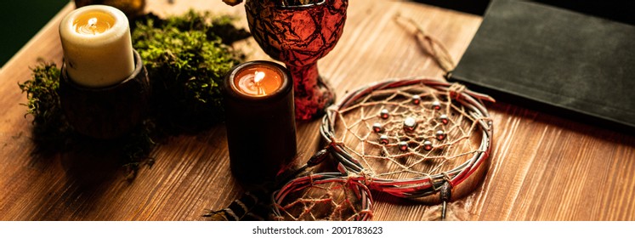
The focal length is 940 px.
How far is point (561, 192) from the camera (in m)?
0.929
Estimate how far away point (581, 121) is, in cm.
100.2
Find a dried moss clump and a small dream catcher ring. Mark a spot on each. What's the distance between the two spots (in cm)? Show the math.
Dried moss clump: at (187, 65), depth ≈ 98.5 cm
Small dream catcher ring: at (323, 199), depth ≈ 92.2 cm
Gap in the image plane ≈ 19.5 cm
Depth gap = 98.5 − 92.2 = 6.3 cm
Total distance = √(gap in the image plane² + depth gap²) = √(19.5² + 6.3²) = 20.5 cm
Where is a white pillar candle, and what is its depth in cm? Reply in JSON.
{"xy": [97, 46], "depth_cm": 88.1}
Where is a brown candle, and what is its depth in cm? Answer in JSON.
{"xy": [259, 120], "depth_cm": 87.1}
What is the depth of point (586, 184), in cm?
93.8
